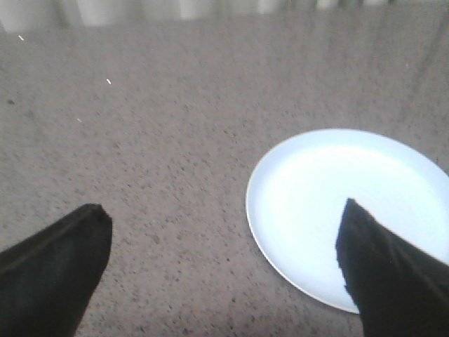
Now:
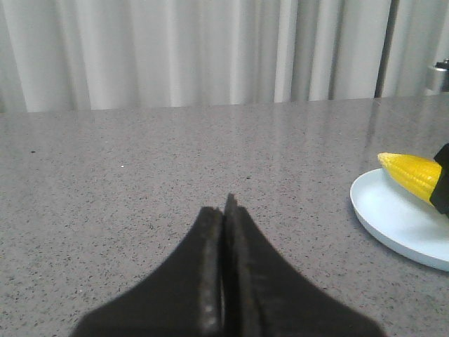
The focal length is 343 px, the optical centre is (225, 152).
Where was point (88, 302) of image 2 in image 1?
out of view
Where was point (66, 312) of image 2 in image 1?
out of view
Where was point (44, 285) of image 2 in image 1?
out of view
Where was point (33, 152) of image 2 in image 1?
[11, 103]
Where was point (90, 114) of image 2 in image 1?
[81, 35]
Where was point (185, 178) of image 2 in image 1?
[201, 156]
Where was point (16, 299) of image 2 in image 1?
out of view
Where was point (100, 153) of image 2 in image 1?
[94, 107]
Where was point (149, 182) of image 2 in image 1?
[156, 163]
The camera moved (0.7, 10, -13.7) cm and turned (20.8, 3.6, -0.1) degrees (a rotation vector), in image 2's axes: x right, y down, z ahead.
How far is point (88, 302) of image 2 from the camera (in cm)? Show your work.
Match in image 1: out of view, so can't triangulate
Depth by eye ≈ 29.5 cm
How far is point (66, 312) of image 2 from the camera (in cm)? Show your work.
Match in image 1: out of view, so can't triangulate
Depth by eye ≈ 28.6 cm
